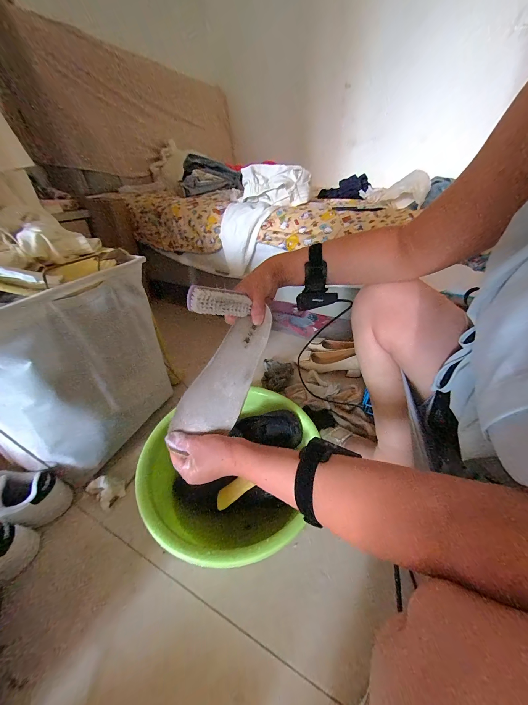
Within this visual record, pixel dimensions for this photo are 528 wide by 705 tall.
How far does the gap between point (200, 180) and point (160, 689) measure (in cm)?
162.6

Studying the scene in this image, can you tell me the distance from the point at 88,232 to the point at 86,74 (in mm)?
675

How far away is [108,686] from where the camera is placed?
364 mm

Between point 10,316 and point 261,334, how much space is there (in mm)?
373

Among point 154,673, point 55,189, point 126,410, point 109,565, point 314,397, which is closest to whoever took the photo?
point 154,673

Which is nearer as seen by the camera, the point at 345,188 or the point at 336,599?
the point at 336,599

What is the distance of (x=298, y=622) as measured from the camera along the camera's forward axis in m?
0.416

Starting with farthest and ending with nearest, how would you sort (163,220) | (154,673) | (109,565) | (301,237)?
(163,220) → (301,237) → (109,565) → (154,673)

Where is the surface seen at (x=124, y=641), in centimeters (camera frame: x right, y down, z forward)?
(-22.3, 46.3, 40.0)

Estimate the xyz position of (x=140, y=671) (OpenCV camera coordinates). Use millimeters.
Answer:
(-188, 484, 379)

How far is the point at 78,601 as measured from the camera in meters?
0.438

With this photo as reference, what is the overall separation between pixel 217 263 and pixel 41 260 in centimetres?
75.5

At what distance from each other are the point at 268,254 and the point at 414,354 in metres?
0.760

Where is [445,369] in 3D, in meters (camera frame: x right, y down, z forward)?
(0.250, 0.023, 0.343)

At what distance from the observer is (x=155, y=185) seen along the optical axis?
1.668 m

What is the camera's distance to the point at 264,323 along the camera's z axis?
0.397 metres

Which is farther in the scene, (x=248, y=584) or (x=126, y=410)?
(x=126, y=410)

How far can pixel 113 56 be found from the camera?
1112 mm

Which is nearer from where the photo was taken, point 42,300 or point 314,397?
point 42,300

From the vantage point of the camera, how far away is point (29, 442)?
19.18 inches

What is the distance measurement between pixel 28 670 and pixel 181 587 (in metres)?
0.218

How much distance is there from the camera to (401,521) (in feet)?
0.671

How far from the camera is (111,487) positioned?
563 millimetres
